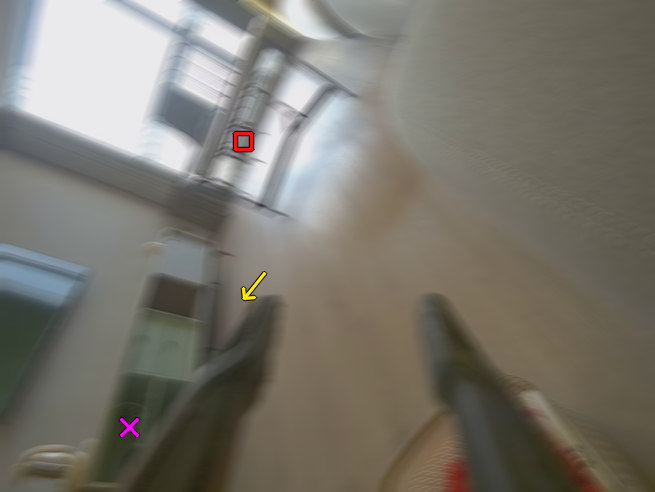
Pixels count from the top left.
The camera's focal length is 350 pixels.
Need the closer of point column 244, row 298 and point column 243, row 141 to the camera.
point column 244, row 298
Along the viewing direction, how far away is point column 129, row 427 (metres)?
1.67
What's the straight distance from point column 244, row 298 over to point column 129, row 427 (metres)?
0.80
